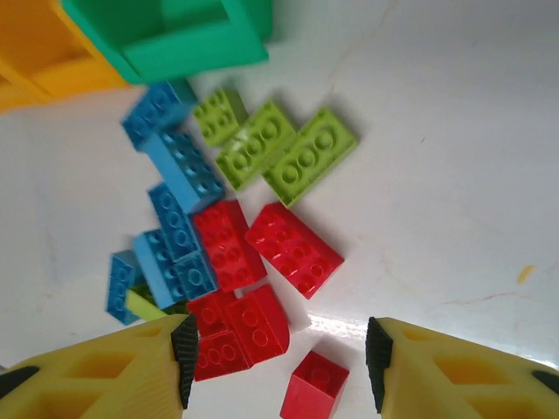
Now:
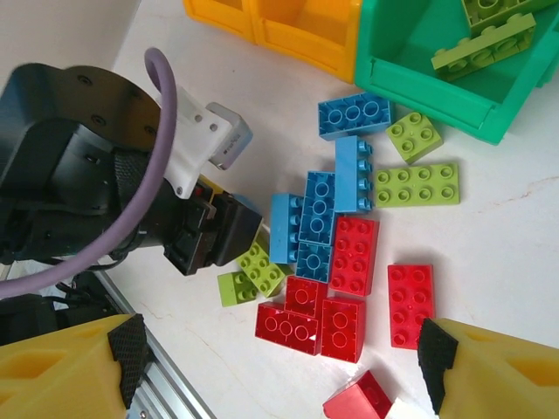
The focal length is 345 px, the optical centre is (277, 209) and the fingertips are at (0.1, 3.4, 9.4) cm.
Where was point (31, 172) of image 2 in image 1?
out of view
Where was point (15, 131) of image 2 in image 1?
out of view
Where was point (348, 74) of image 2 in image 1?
[118, 79]
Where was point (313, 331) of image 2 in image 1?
[235, 344]
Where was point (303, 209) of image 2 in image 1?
[161, 231]
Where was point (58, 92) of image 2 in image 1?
out of view
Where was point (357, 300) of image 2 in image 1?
[257, 288]
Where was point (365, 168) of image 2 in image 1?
[185, 155]
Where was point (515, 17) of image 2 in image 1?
out of view
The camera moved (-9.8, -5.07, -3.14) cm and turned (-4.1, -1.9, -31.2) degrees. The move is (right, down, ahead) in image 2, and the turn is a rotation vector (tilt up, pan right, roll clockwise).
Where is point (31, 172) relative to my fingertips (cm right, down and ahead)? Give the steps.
In image 1: out of view, so can't triangulate
Depth by eye ≈ 16.3 cm
Right of the camera ≈ -11.8 cm
Down from the camera ≈ -1.8 cm
Offset = (right, down, depth) − fingertips = (-11.8, -1.8, 16.3) − (0.1, 3.4, 9.4) = (-11.9, -5.2, 6.9) cm
Between the fingers? no
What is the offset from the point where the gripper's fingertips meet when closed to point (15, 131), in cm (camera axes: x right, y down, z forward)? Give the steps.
In image 1: out of view, so can't triangulate
Depth by eye ≈ 15.0 cm
Right of the camera ≈ -11.6 cm
Down from the camera ≈ -3.5 cm
Offset = (right, down, depth) − fingertips = (-11.6, -3.5, 15.0) − (0.1, 3.4, 9.4) = (-11.7, -6.9, 5.6) cm
Between the fingers? no
